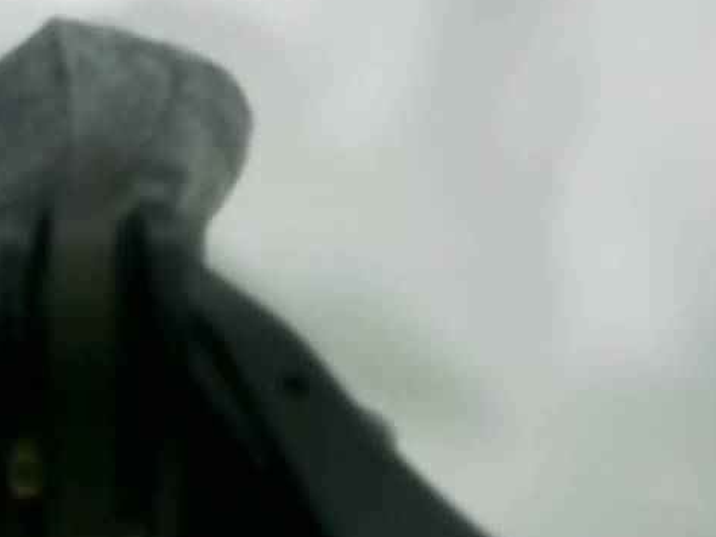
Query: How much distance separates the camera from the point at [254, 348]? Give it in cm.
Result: 9.0cm
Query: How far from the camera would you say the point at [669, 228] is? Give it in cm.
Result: 18.0cm
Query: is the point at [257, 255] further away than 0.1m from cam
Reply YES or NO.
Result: YES
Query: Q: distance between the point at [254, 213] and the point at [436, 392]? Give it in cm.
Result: 5.1cm
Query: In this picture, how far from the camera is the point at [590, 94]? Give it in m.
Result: 0.184m
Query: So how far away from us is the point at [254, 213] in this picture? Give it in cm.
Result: 17.6cm
